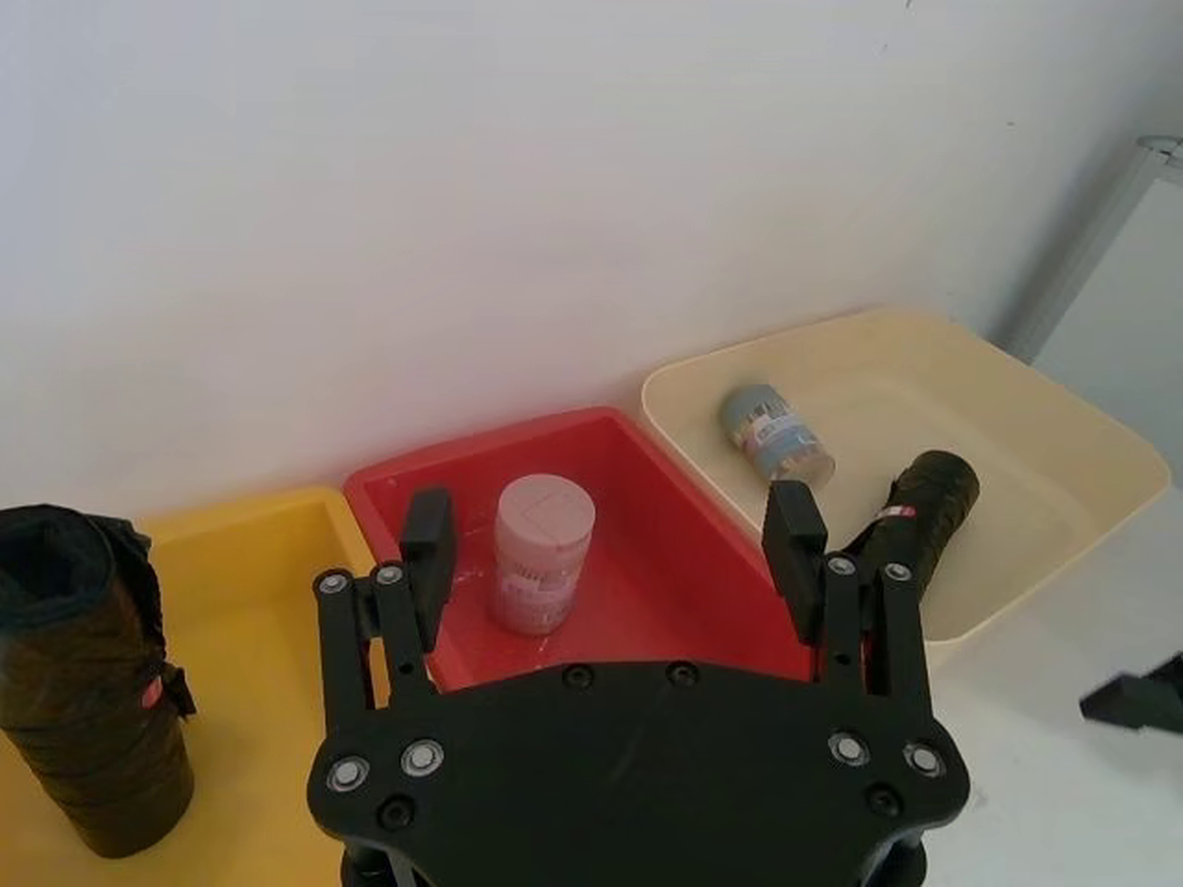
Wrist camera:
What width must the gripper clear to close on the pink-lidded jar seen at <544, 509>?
About 47 mm across.

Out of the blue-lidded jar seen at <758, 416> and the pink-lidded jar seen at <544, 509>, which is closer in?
the pink-lidded jar

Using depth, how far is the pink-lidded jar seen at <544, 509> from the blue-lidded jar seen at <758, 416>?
They're about 245 mm apart.

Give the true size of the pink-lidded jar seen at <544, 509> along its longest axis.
It measures roughly 91 mm.

